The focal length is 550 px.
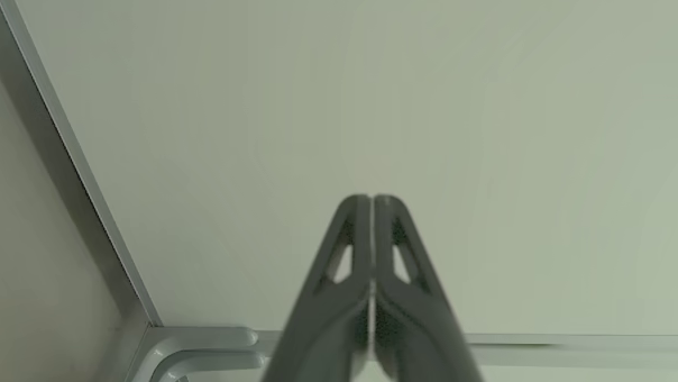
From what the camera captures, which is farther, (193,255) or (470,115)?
(193,255)

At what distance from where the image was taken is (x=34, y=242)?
740 millimetres

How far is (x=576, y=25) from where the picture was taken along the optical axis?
534 millimetres

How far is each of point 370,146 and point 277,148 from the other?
11.6cm

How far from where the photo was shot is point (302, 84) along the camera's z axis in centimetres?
62.0

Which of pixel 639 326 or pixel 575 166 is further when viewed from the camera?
pixel 639 326

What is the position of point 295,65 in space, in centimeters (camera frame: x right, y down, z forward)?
(-4.6, -14.0, 60.5)

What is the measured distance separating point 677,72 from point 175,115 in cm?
56.1

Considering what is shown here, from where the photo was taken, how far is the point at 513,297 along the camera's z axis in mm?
798

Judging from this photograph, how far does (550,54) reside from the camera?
55.8 centimetres

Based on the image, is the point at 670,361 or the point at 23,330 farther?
the point at 670,361

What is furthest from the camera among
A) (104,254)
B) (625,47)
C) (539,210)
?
(104,254)

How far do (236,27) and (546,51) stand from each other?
32.8 centimetres

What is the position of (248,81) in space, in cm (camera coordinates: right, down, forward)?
(-10.1, -12.6, 62.4)

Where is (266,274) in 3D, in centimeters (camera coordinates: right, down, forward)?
(-10.6, 12.5, 83.0)

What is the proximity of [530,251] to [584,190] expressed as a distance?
0.12m

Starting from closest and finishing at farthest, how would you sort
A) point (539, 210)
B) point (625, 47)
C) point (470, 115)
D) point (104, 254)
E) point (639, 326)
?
point (625, 47), point (470, 115), point (539, 210), point (639, 326), point (104, 254)

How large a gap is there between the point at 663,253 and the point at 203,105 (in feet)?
2.04

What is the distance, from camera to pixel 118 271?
95.0 centimetres

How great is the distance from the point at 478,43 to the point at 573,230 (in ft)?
0.97

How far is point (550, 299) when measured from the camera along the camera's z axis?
790 millimetres

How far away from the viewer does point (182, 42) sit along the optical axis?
1.972ft

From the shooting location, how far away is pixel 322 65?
1.972 feet
